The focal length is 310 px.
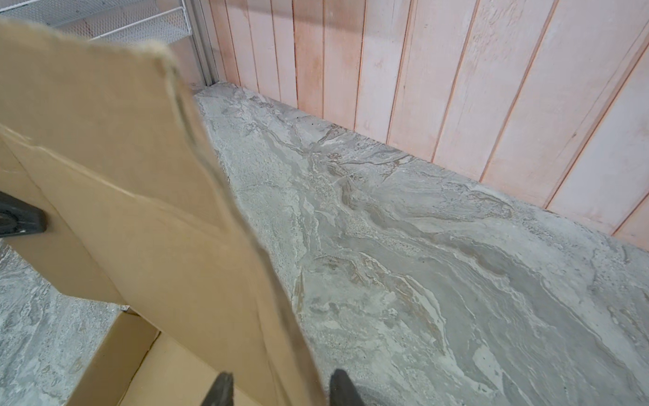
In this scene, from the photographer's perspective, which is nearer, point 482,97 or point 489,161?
point 482,97

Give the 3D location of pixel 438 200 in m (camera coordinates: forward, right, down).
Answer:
(0.443, 0.147, -0.003)

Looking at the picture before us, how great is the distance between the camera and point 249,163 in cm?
51.3

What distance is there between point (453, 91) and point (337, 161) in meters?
0.178

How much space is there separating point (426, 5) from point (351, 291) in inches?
12.98

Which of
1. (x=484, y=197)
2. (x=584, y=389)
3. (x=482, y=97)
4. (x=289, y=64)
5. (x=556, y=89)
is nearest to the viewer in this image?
(x=584, y=389)

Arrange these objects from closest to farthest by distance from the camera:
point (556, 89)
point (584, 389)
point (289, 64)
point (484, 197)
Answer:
point (584, 389)
point (556, 89)
point (484, 197)
point (289, 64)

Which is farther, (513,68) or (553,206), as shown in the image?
(553,206)

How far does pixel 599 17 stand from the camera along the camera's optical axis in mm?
323

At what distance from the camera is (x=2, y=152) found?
0.128 meters

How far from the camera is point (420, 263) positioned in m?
0.378

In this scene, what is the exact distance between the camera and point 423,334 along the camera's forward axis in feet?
1.054

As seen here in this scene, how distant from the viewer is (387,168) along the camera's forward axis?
48.9 centimetres

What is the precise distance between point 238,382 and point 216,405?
0.116 meters

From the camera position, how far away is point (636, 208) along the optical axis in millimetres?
380

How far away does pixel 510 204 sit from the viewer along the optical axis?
43.3 centimetres

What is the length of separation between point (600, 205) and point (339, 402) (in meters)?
0.440

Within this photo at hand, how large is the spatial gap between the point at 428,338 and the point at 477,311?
0.060 meters

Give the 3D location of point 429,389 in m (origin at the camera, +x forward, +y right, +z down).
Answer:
(0.289, 0.090, 0.154)

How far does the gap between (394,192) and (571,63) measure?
21.4 centimetres

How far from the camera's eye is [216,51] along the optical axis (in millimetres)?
714

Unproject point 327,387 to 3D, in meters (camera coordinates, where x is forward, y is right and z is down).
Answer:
(0.286, 0.000, 0.158)

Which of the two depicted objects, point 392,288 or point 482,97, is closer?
point 392,288
